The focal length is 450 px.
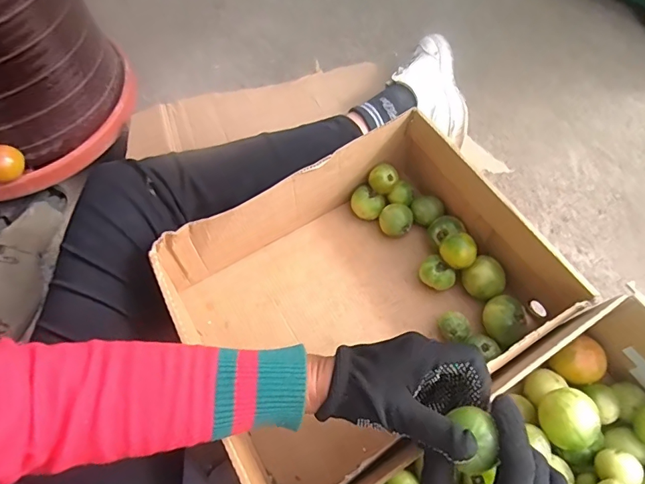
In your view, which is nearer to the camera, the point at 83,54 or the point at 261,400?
the point at 261,400

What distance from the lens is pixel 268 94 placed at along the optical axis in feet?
2.237

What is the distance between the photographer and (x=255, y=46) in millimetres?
834

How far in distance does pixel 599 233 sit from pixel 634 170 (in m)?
0.142

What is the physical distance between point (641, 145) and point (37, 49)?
880mm

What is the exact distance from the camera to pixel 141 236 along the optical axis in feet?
1.498

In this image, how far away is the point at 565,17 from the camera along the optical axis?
85.0cm

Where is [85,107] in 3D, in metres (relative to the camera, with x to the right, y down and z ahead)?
(-0.328, -0.187, 0.629)

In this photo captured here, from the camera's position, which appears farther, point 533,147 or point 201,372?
point 533,147

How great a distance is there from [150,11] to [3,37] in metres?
0.495

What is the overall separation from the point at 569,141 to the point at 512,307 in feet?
1.327

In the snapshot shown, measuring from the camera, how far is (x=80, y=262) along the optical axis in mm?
443

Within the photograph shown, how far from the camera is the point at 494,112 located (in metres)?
0.752

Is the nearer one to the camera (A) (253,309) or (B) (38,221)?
(A) (253,309)

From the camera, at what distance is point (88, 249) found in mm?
446

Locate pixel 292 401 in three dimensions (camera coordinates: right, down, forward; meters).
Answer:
(-0.023, 0.121, 0.348)

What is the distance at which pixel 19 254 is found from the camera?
61.2 centimetres

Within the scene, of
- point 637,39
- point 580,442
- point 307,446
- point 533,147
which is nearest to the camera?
point 580,442

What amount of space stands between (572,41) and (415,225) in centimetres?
56.7

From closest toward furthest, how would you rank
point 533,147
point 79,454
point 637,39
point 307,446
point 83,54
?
point 79,454 → point 307,446 → point 83,54 → point 533,147 → point 637,39

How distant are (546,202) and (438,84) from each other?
24.8 centimetres

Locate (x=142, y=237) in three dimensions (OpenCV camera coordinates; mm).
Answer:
(-180, -5, 457)

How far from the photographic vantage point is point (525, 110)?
0.755 m
